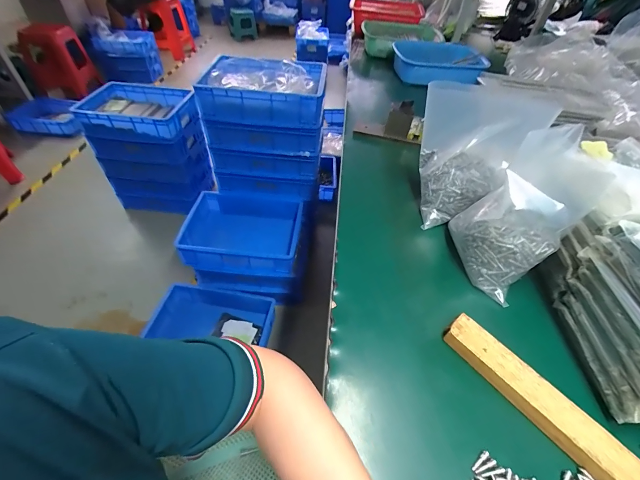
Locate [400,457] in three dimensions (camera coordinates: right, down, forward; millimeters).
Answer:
(82, 221, 314)

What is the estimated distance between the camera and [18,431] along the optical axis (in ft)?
0.465

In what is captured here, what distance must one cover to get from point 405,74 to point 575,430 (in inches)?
39.87

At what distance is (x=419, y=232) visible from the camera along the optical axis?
1.866ft

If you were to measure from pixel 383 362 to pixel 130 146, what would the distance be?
137.8 cm

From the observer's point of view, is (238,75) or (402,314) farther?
(238,75)

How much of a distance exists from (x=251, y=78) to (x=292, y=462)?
112.9cm

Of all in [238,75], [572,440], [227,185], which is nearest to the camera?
[572,440]

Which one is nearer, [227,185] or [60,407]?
[60,407]

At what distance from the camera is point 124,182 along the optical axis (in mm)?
1441

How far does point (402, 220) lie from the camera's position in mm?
583

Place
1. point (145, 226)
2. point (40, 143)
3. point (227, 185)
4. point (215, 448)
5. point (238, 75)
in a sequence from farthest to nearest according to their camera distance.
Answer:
point (40, 143), point (145, 226), point (227, 185), point (238, 75), point (215, 448)

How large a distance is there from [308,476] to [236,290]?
95.7 centimetres

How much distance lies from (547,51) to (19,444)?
1.444 m

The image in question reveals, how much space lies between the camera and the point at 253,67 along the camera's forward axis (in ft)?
3.479

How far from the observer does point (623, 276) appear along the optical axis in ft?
1.093

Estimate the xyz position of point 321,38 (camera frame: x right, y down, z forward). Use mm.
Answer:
(16, -1614, 2472)

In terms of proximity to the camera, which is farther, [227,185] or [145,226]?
[145,226]

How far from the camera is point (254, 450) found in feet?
1.276

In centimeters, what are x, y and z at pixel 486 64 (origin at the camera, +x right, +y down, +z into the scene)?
(50.4, -53.0, 93.3)

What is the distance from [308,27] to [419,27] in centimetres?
156.7

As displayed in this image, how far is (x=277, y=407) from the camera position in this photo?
28.1cm

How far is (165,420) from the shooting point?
0.216m
